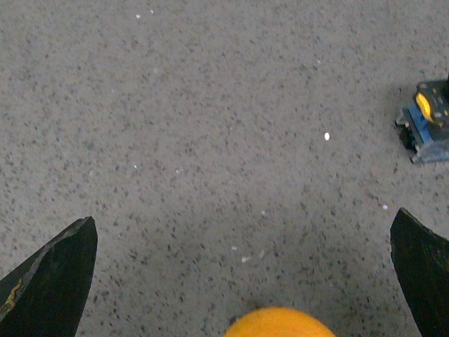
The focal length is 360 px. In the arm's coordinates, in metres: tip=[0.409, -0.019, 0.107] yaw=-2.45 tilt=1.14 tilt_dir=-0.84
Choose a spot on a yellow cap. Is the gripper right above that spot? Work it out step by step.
Yellow cap: pixel (273, 332)
Spot straight below the gripper: (232, 294)
Error right in the picture ≈ 0.009 m
Error up in the picture ≈ -0.027 m
Picture right, in the arm's axes = (cos(yaw), sin(yaw)) = (cos(-2.45), sin(-2.45)) = (-0.770, -0.638)
Picture up, in the arm's axes = (-sin(yaw), cos(yaw)) = (0.638, -0.770)
Move = error right × picture right + error up × picture up = 0.009 × (-0.770, -0.638) + (-0.027) × (0.638, -0.770) = (-0.024, 0.015) m
New position = tip + move = (0.409, -0.019) + (-0.024, 0.015) = (0.385, -0.004) m
Distance to move = √((-0.024)² + 0.015²) = 0.028 m
Lined up (within 0.02 m)? 0.028 ≥ 0.02, so no
